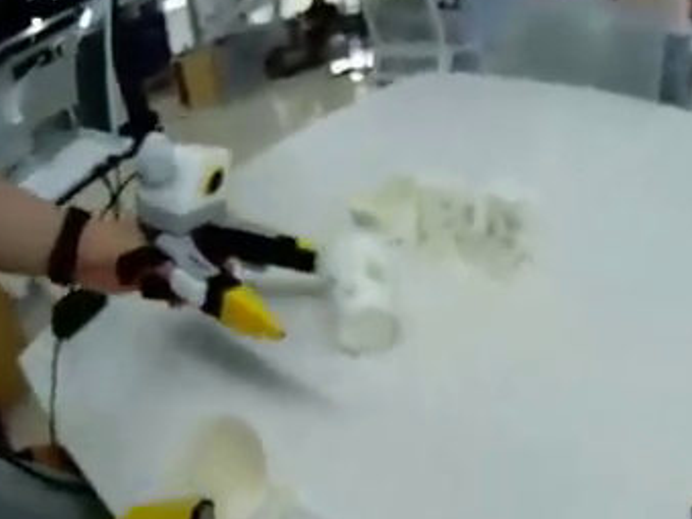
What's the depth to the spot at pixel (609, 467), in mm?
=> approx. 224 mm
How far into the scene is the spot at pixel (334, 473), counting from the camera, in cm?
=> approx. 27.7 cm
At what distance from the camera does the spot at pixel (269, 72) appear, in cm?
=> approx. 517.5 cm
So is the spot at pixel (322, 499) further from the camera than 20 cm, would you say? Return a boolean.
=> true
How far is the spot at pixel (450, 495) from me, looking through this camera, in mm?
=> approx. 243 mm
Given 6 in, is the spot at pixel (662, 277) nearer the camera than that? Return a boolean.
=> false
